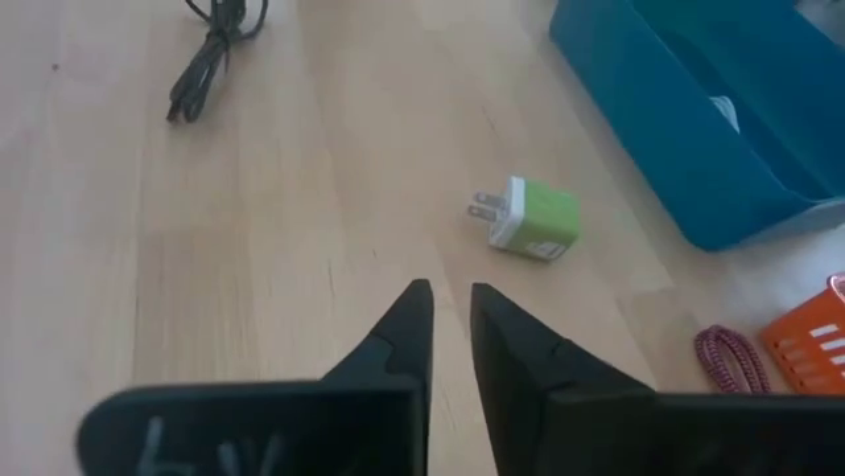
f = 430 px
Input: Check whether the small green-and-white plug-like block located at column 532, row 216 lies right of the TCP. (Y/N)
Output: Y
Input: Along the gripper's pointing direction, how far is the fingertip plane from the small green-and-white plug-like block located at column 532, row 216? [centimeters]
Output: 11.1 cm
